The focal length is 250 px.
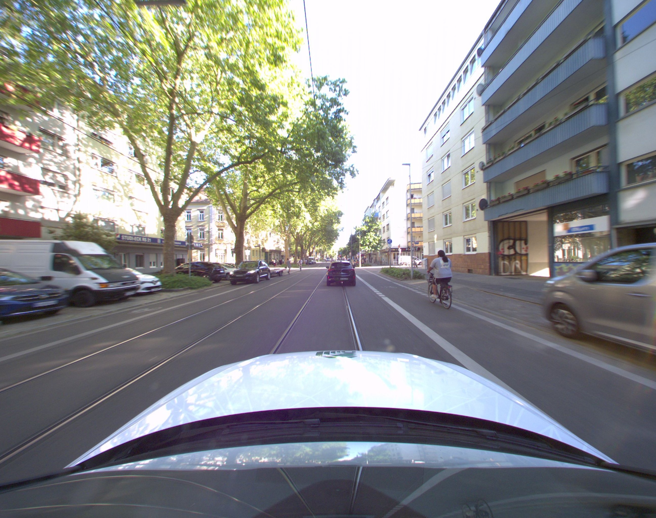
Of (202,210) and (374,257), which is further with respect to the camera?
(374,257)

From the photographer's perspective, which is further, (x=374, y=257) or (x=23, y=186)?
(x=374, y=257)

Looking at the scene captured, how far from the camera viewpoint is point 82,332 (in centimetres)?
574

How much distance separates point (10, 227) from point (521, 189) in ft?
99.1

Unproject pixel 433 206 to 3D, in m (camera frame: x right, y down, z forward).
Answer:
(11.27, -5.67, 27.35)

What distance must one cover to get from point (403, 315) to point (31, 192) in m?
24.3

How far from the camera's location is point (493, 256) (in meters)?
17.1

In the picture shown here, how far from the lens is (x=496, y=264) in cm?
1702

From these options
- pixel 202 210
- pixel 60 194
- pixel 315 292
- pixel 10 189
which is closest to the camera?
pixel 315 292

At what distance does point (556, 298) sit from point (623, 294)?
1.27m

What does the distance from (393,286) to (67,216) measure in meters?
25.6

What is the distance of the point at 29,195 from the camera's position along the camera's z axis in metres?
16.4

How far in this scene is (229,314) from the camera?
278 inches

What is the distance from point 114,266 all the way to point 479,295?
1542 centimetres

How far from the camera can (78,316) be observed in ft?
25.3

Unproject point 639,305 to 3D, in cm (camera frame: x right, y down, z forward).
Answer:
(459, 71, 368)

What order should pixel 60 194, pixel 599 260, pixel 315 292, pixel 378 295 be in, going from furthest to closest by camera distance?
pixel 60 194, pixel 315 292, pixel 378 295, pixel 599 260

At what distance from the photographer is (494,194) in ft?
56.1

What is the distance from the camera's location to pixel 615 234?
9548mm

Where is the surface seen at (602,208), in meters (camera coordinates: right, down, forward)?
(12.14, -2.20, 11.05)

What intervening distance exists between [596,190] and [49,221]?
3274 cm

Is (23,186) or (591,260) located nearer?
(591,260)

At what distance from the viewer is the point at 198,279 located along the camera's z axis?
15.9m
